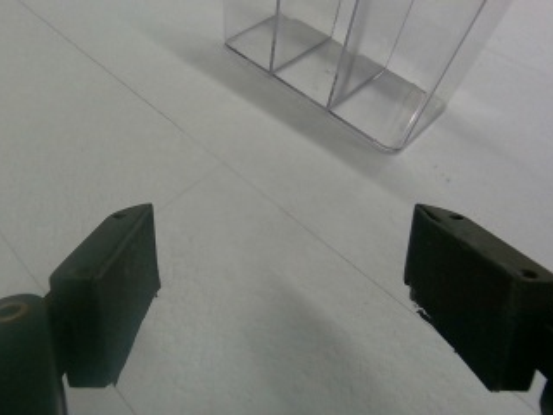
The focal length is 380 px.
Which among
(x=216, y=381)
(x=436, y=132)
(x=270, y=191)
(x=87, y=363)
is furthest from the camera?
(x=436, y=132)

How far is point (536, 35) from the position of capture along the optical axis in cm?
27.6

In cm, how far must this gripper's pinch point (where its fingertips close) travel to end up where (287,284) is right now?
4.5

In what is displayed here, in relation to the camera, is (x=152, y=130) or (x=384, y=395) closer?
(x=384, y=395)

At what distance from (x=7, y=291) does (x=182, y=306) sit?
6.6 centimetres

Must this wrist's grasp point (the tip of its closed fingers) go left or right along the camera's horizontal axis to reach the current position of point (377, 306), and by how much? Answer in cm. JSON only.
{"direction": "right", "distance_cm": 3.9}

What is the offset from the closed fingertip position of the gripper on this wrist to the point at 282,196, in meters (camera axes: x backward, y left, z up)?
(-0.062, -0.002, 0.012)

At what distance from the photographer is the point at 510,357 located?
7.2 centimetres

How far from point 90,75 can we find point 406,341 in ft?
0.685

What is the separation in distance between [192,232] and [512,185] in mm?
157

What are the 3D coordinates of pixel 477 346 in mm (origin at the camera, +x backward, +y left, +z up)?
(-78, -40, -28)

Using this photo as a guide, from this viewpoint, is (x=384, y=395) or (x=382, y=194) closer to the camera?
(x=384, y=395)

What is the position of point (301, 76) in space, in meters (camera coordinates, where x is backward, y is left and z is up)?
(-0.222, -0.014, 0.076)

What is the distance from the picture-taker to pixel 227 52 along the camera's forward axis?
231 mm

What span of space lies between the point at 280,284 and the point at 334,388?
4.1cm

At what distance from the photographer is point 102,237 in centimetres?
7.6

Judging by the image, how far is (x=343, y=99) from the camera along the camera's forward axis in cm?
21.2

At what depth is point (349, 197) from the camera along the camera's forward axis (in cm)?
17.7

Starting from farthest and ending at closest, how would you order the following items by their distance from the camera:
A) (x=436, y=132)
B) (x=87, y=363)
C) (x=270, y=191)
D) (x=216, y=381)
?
(x=436, y=132) > (x=270, y=191) > (x=216, y=381) > (x=87, y=363)

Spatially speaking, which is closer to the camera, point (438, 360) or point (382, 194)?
point (438, 360)

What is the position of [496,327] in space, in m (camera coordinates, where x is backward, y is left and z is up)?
(-0.073, -0.041, -0.023)

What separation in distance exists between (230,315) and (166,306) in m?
0.024

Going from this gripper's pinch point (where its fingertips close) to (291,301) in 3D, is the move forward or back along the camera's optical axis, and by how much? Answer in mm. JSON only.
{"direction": "forward", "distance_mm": 33}

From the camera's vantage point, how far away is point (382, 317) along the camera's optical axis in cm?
14.7

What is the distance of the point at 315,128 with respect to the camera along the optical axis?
0.201 metres

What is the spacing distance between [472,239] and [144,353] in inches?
4.28

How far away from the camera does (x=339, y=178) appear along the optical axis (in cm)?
18.3
